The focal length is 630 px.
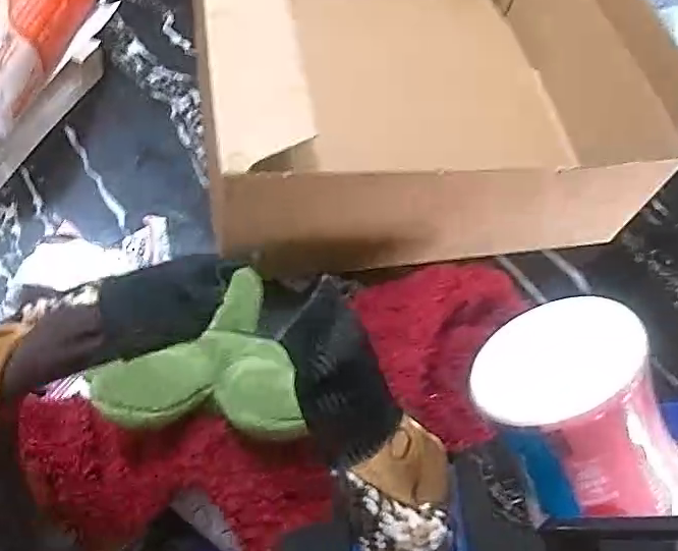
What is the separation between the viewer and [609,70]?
35.2cm

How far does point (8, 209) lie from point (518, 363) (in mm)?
283

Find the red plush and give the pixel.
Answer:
(71, 472)

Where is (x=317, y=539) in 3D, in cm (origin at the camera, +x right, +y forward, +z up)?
(-0.4, 9.1, -4.1)

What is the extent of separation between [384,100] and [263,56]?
0.139 m

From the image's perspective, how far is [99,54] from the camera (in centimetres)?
34.2

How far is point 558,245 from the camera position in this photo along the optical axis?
355 mm

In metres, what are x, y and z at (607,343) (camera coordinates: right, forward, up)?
(0.056, 0.122, -0.014)

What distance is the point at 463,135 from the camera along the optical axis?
15.07 inches

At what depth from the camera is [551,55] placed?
408 mm

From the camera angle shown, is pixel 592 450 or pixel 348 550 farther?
pixel 592 450

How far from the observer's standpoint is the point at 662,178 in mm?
313

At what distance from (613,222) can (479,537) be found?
0.993ft

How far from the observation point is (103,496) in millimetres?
206

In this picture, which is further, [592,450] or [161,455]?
[161,455]

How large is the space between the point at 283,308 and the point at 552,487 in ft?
0.642

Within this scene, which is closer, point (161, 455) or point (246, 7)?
point (161, 455)

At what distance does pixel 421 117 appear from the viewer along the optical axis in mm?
382
